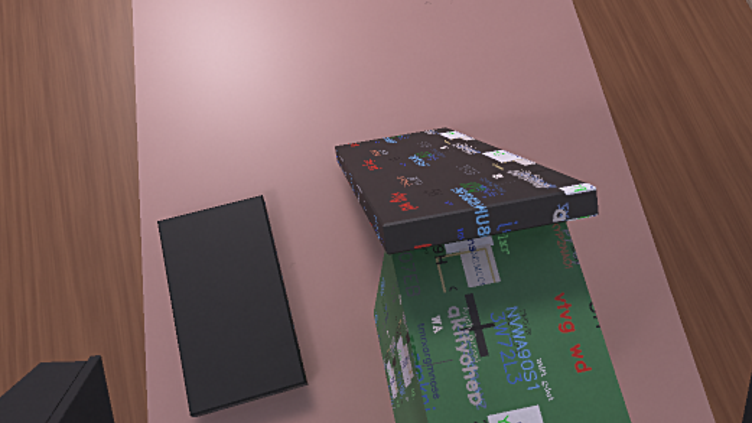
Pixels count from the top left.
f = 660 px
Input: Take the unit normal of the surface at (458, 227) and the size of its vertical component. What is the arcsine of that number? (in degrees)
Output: approx. 58°
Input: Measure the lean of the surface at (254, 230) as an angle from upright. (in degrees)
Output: approx. 90°
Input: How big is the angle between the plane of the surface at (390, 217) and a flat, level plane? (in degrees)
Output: approx. 57°
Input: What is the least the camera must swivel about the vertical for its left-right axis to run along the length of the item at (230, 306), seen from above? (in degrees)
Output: approx. 74°
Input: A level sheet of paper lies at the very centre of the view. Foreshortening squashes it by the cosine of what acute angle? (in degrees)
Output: approx. 19°
